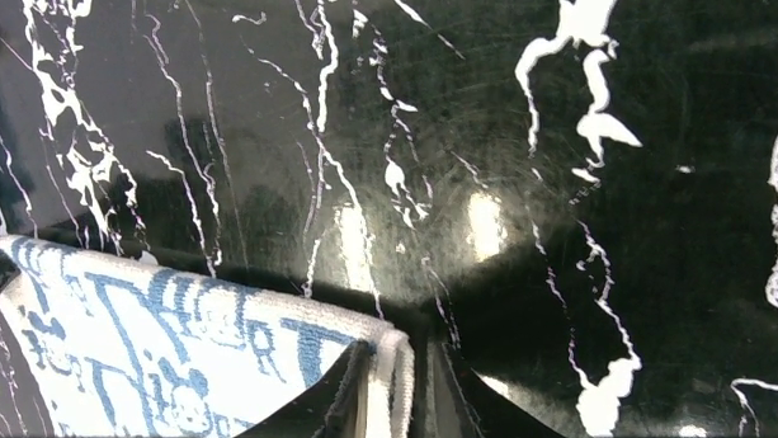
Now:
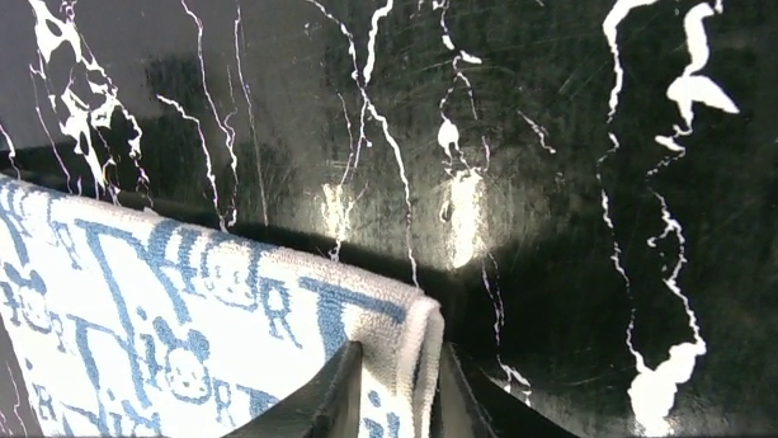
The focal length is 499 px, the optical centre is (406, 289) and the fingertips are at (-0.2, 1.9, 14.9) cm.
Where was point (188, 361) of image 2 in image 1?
[190, 397]
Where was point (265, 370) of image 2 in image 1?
[257, 403]
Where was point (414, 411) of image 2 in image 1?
out of view
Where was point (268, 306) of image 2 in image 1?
[255, 345]
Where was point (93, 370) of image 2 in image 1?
[109, 408]
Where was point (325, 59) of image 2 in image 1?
[284, 113]
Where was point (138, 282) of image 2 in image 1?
[143, 327]
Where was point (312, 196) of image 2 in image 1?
[284, 235]
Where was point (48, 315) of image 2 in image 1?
[68, 358]
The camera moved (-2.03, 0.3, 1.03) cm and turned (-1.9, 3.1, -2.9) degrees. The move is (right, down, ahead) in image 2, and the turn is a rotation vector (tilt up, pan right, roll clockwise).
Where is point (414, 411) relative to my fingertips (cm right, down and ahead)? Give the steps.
Same point in image 1: out of view, so can't triangulate
Estimated depth ≈ 15.1 cm
Right of the camera = (x − centre x) × depth ÷ focal length = (414 − 406) × 15.1 ÷ 499 = 0.2 cm
Down from the camera = (y − centre y) × depth ÷ focal length = (411 − 289) × 15.1 ÷ 499 = 3.7 cm
Offset = (right, down, depth) − fingertips = (0.2, 3.7, 15.1) − (-0.2, 1.9, 14.9) = (0.4, 1.8, 0.2) cm
Between the fingers? maybe
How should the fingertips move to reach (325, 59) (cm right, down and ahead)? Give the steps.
Same point in image 1: (284, 113)
Lens distortion: small
With the camera's turn undone = (284, 113) rotated by (1.9, -3.1, 2.9) degrees = (263, 85)
Disparity in x = 263 − 325 = -62 px
Pixels from centre = 263 − 406 = -143 px
Depth = (focal length × move right − pixels from centre × move ahead) ÷ disparity = (499 × (-2.03) − (-143) × 1.03) ÷ (-62) = (-1012.97 − (-147.29)) ÷ (-62) = -865.68 ÷ (-62) = 14.0 cm
Right of the camera = (x − centre x) × depth ÷ focal length = (325 − 406) × 14.0 ÷ 499 = -2.3 cm
Down from the camera = (y − centre y) × depth ÷ focal length = (59 − 289) × 14.0 ÷ 499 = -6.5 cm
Offset = (right, down, depth) − fingertips = (-2.3, -6.5, 14.0) − (-0.2, 1.9, 14.9) = (-2.1, -8.4, -0.9) cm
Between the fingers? no
